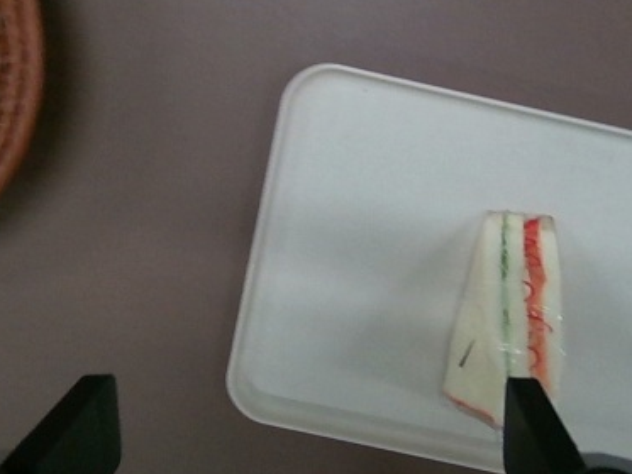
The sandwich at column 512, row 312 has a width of 7.3 cm.
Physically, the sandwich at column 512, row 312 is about 15.2 cm in length.
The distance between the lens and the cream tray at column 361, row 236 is 46.6 cm.
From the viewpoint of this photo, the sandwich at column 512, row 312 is 44.3 cm away.
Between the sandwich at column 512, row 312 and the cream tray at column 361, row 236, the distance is 11.6 cm.
